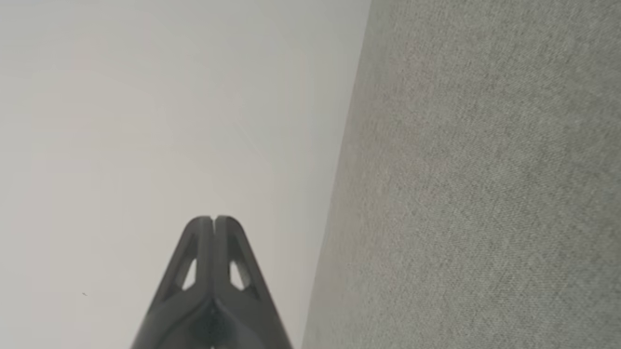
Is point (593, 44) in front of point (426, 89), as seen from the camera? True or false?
true

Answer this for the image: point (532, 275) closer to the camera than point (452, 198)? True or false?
true

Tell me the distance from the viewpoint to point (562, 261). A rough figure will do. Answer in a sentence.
It's about 177 mm away.

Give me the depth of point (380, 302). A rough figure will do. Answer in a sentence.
That's 321 mm.

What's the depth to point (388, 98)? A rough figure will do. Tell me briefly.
Looks like 312 mm.

